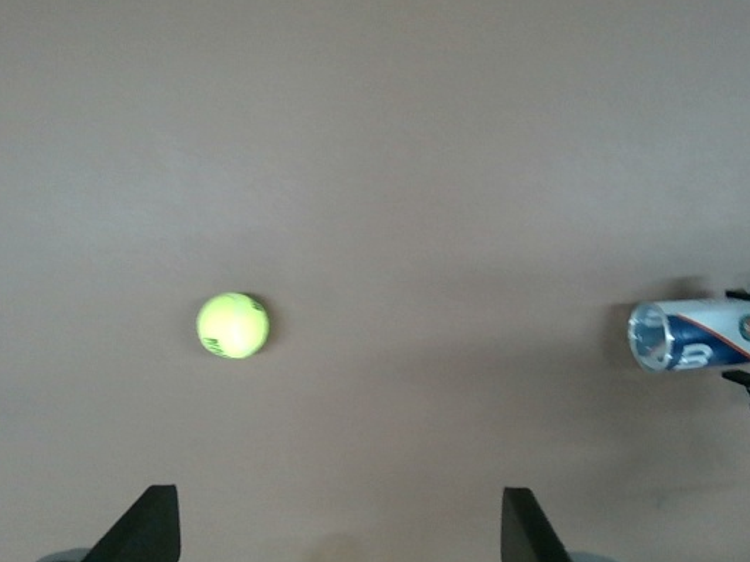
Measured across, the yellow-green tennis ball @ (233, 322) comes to 7.1 cm.
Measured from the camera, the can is 55.5 cm away.
